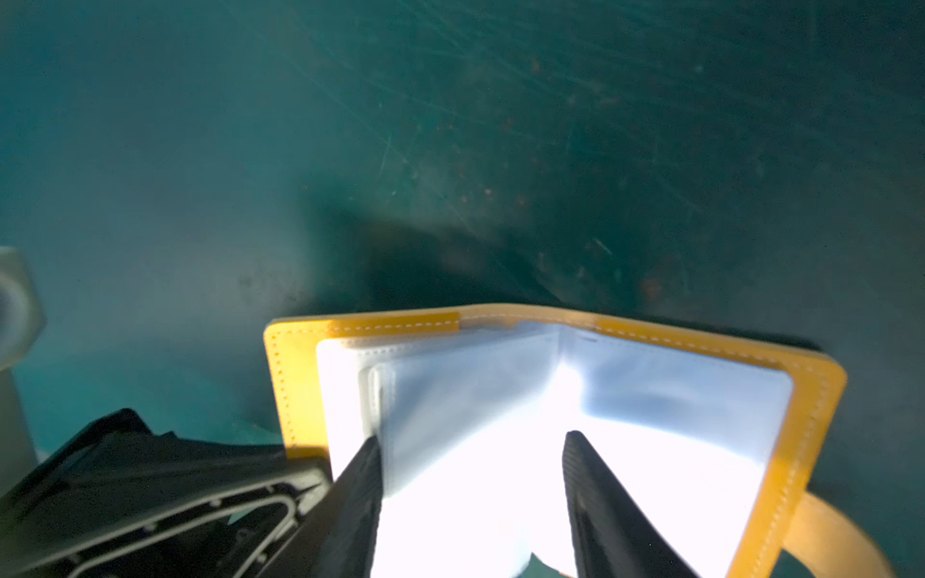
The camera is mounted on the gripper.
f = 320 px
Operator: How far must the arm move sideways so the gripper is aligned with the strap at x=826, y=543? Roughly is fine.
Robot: 11 cm to the right
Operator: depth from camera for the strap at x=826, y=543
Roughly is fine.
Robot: 10 cm
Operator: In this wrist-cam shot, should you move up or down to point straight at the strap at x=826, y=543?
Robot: Down
